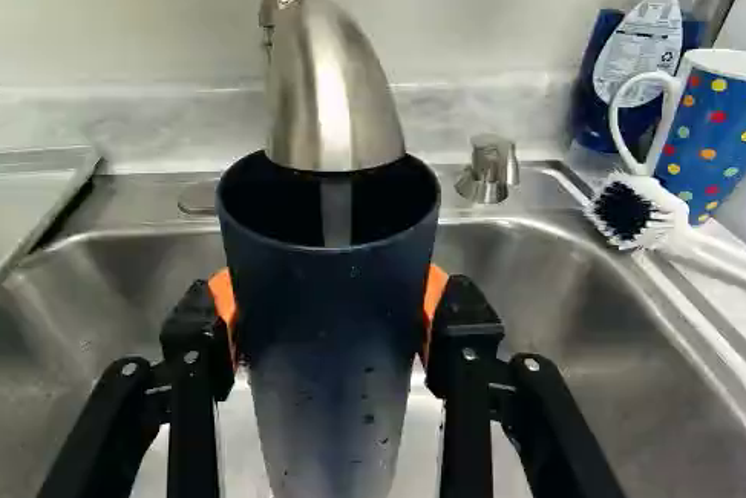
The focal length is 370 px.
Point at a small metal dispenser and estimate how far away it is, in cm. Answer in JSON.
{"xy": [489, 166], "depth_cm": 36.0}
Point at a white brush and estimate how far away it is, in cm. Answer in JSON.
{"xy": [630, 213], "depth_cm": 30.5}
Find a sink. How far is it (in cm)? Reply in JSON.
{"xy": [556, 302], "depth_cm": 35.0}
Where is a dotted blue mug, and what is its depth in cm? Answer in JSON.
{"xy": [732, 135], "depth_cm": 28.2}
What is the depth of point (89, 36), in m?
0.393
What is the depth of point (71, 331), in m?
0.355
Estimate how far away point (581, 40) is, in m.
0.413
